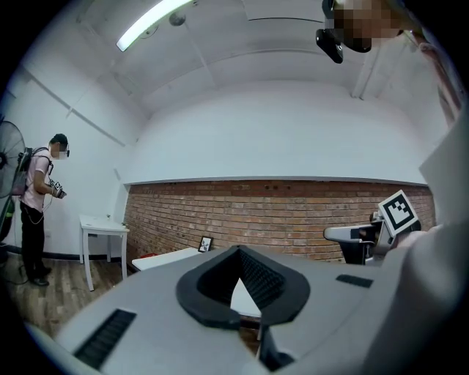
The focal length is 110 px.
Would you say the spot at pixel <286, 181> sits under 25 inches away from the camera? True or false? false
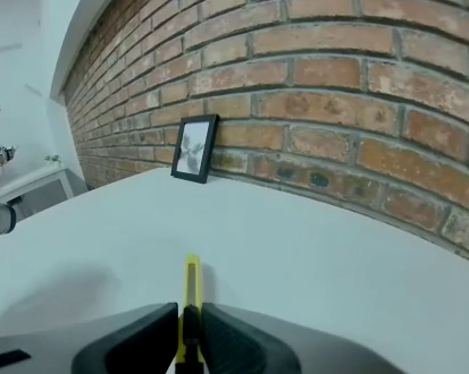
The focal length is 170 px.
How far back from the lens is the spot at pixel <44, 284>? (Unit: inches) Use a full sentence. From the viewpoint of this photo, the spot at pixel <44, 284> is 3.9 inches away.
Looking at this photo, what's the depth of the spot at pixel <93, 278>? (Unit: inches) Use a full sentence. From where the picture was taken, the spot at pixel <93, 278> is about 5.0 inches away.
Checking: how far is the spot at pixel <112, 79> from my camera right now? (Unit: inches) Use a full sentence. The distance between the lens and the spot at pixel <112, 79> is 22.5 inches.
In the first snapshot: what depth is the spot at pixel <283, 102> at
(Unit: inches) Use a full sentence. As far as I can tell, the spot at pixel <283, 102> is 39.8 inches from the camera.
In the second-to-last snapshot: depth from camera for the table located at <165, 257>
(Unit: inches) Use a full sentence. The picture puts the table located at <165, 257> at a depth of 24.0 inches.
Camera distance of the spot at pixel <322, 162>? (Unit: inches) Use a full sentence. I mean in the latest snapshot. The camera sees the spot at pixel <322, 162> at a depth of 11.6 inches.
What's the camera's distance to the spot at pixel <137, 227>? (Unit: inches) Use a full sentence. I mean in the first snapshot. The camera's distance to the spot at pixel <137, 227> comes out to 49.2 inches.
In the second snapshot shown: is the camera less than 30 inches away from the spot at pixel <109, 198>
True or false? true
